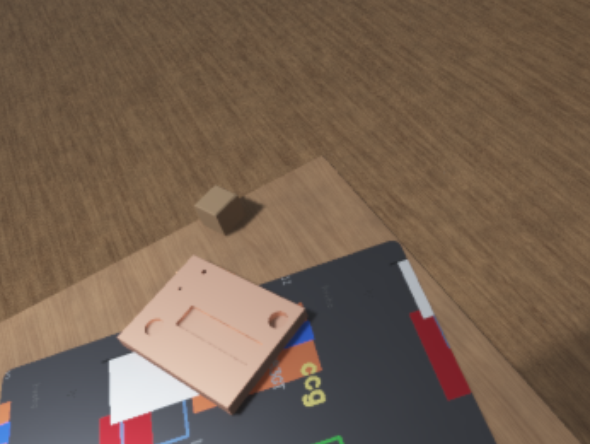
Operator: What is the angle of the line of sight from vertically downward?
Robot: 45 degrees
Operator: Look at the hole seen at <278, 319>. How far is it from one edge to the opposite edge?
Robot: 0.8 in
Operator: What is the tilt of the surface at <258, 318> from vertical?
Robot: 90 degrees
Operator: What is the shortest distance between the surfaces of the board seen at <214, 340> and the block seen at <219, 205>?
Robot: 1.7 in
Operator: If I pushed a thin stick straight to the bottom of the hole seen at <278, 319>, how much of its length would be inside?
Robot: 0.3 in
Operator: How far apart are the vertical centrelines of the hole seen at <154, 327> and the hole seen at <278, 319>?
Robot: 5.0 in
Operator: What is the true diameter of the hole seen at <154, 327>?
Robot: 0.8 in
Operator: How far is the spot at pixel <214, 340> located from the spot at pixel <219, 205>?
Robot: 6.2 in
